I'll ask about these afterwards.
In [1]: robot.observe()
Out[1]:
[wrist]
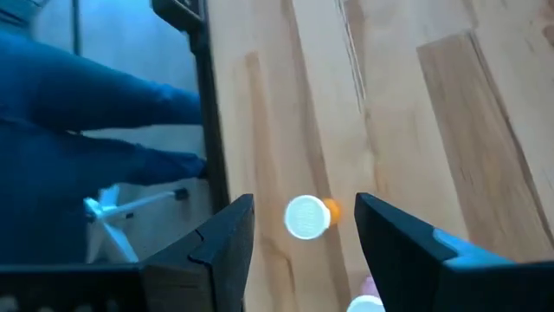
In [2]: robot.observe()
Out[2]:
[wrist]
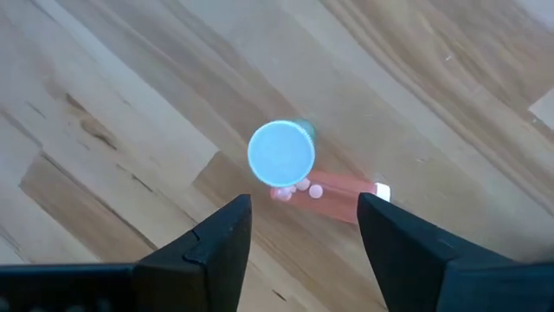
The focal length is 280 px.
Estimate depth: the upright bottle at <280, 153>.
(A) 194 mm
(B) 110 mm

(B) 110 mm

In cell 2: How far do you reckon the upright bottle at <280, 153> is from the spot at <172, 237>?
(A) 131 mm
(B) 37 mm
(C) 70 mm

(A) 131 mm

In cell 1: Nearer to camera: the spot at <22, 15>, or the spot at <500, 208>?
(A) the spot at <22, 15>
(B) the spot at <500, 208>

(B) the spot at <500, 208>

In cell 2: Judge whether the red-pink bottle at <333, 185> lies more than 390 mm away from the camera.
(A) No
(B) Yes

(A) No

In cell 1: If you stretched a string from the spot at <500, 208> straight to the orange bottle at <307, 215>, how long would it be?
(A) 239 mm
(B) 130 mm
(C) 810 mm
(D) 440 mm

(B) 130 mm

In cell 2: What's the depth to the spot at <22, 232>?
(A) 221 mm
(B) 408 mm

(A) 221 mm

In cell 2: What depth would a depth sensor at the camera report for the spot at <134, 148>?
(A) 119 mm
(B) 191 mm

(B) 191 mm

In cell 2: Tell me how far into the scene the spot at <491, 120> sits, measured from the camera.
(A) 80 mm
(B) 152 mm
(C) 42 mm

(B) 152 mm

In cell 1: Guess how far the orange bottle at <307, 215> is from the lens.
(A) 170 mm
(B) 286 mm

(A) 170 mm

